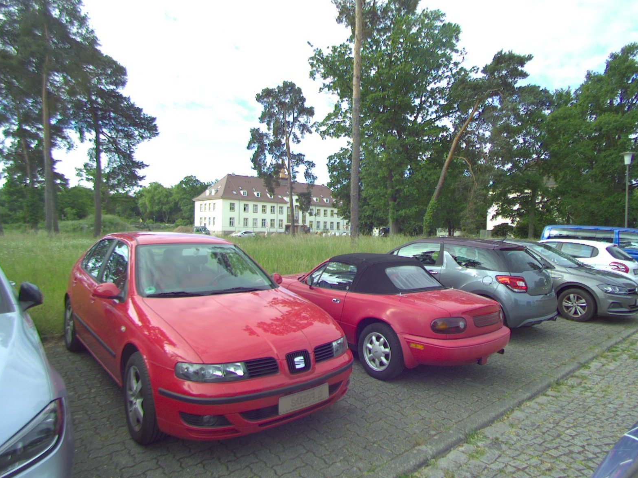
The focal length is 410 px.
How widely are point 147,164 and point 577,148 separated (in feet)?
163

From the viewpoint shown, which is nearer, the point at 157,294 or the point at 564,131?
the point at 157,294

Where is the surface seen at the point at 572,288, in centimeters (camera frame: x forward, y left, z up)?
(792, -489, -92)

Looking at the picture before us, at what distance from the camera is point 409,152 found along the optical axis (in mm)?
46804

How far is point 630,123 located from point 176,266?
68740mm

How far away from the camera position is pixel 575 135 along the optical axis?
56299mm

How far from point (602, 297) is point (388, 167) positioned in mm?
40304

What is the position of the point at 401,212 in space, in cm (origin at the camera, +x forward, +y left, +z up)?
(4581, -931, 286)

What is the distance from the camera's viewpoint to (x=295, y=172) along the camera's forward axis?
58.1m

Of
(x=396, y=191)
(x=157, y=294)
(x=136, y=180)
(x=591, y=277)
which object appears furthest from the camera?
(x=396, y=191)

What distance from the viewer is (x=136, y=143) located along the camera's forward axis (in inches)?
1790

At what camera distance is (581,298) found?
7801mm

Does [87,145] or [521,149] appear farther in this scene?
[521,149]

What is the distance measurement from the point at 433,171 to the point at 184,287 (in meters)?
43.0

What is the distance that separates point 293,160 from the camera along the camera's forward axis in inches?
2279

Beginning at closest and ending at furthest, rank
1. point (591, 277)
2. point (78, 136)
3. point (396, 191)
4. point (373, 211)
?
point (591, 277)
point (78, 136)
point (396, 191)
point (373, 211)

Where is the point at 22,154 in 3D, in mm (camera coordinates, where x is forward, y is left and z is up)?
(44186, 32887, 9011)

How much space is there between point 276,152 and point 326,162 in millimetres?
22751

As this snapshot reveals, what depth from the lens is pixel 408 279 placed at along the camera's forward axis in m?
5.27

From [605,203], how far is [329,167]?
4335 centimetres

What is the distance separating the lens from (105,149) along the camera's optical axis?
143ft

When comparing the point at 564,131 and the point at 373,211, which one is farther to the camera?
the point at 373,211

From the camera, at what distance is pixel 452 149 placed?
42867mm
